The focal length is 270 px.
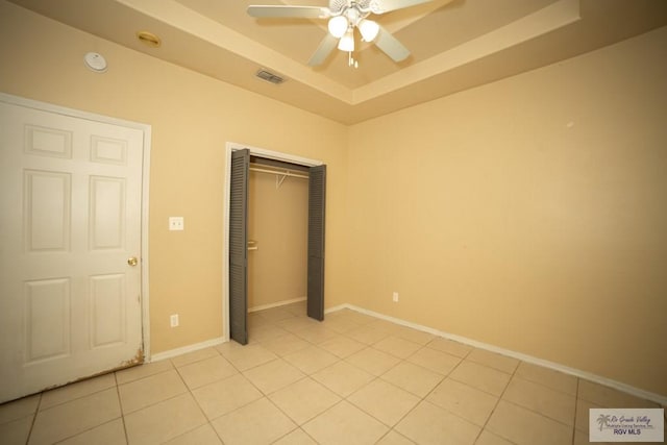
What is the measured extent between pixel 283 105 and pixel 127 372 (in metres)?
3.15

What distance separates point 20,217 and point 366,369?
2.93 m

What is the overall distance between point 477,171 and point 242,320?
2.95 m

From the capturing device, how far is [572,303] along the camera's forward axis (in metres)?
2.37

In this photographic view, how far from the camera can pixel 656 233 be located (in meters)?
2.05

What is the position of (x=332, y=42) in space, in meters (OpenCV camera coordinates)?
(0.00, -1.24, 1.86)

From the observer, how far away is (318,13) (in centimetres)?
165

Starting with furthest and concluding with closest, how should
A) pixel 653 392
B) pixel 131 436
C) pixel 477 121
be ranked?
pixel 477 121, pixel 653 392, pixel 131 436

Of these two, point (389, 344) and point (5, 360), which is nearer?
point (5, 360)

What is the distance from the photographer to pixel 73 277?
2.13m

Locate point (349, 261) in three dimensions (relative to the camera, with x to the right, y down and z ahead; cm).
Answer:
(25, 60, 419)

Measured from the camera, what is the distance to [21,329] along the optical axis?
195 centimetres

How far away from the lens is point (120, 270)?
233cm

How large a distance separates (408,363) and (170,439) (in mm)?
1937

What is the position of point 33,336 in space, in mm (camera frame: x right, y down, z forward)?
(-2206, 836, 1996)

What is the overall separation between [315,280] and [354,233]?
0.94 m

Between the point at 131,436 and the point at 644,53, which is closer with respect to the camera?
the point at 131,436

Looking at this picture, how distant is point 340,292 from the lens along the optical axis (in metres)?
4.13

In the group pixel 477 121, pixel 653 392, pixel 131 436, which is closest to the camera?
pixel 131 436

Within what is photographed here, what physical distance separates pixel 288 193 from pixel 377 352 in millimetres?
2570

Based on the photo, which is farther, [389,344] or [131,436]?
[389,344]

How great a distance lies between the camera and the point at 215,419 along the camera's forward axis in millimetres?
1810

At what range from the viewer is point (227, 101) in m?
2.91
